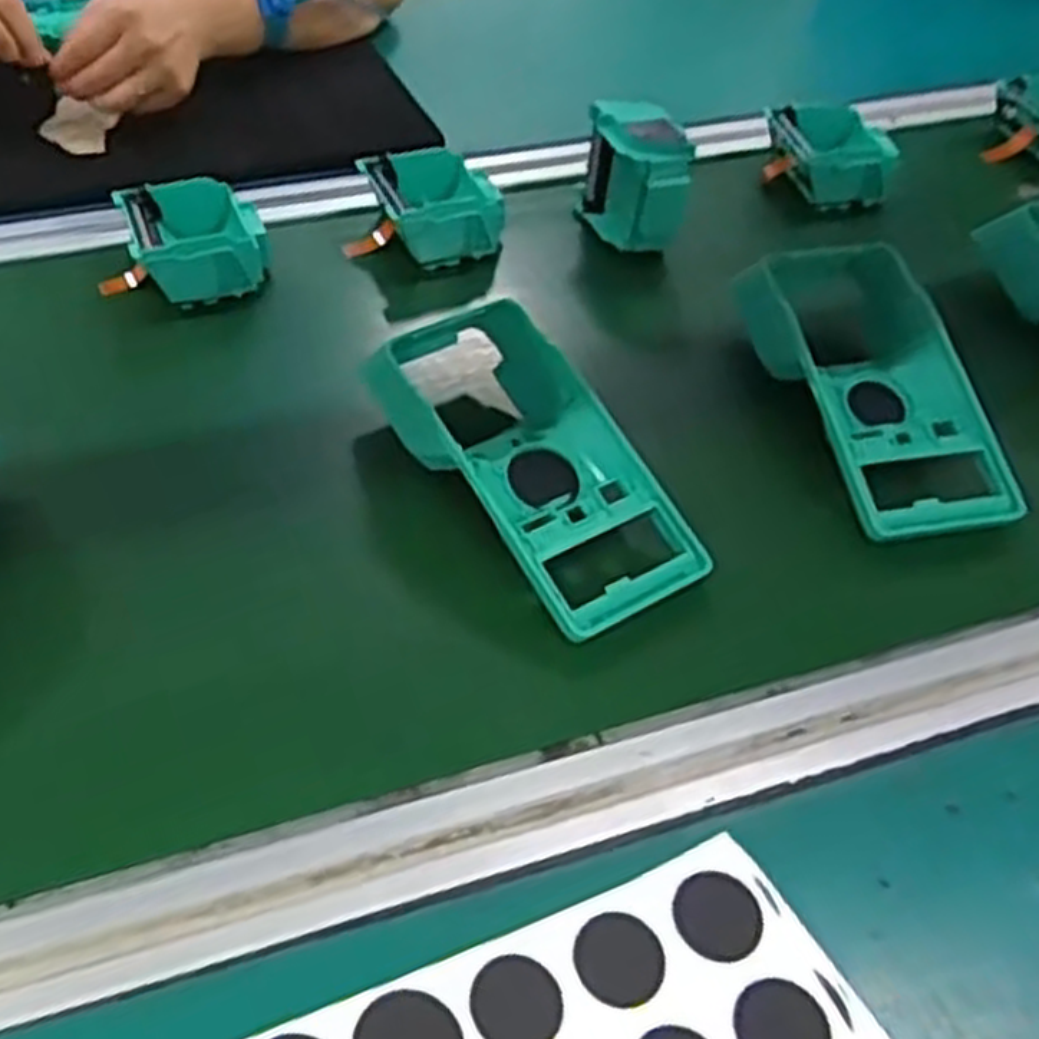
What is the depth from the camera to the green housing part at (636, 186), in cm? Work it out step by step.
Opposite edges: (635, 101), (635, 253)
Physical size across the line of sight ≈ 9.3 cm
Size in pixels = 253 - 101 = 152 px
Focal length ≈ 1080 px
Depth = focal length · physical size / size in pixels = 1080 · 9.3 / 152 = 66.1 cm
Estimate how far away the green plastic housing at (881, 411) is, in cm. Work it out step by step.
Opposite edges: (806, 249), (948, 533)
Physical size across the line of sight ≈ 16.6 cm
Size in pixels = √((948 - 806)² + (533 - 249)²) = 318 px
Depth = focal length · physical size / size in pixels = 1080 · 16.6 / 318 = 56.4 cm
